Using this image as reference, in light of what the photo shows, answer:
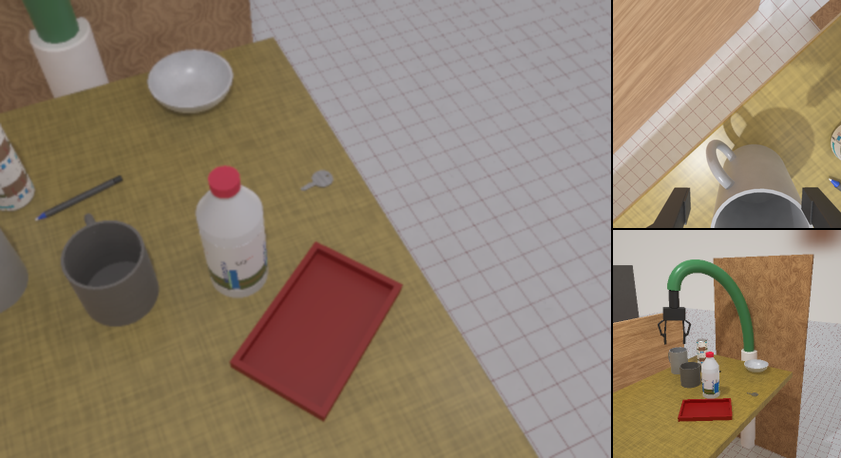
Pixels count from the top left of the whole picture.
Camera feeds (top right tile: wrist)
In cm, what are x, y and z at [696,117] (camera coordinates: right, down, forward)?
(-13.2, 1.7, 91.7)

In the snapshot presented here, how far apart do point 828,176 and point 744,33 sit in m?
0.697

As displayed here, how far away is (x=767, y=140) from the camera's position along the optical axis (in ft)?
0.882

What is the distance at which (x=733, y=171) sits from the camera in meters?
0.213

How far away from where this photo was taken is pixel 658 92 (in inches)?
26.02

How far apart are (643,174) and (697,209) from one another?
2.573 ft

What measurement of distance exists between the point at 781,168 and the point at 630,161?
917 millimetres

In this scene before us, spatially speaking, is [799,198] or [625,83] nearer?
[799,198]

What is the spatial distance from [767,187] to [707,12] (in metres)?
0.378

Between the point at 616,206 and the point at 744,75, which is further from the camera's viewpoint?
the point at 616,206

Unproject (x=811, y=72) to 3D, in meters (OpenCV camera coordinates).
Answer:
(0.099, -0.049, 0.251)

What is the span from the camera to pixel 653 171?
0.975 m

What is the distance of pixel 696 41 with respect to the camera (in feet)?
1.767

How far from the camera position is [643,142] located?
3.128 feet

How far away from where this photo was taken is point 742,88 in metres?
0.881

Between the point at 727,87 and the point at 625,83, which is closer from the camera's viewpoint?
the point at 625,83

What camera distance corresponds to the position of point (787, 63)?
0.827 feet

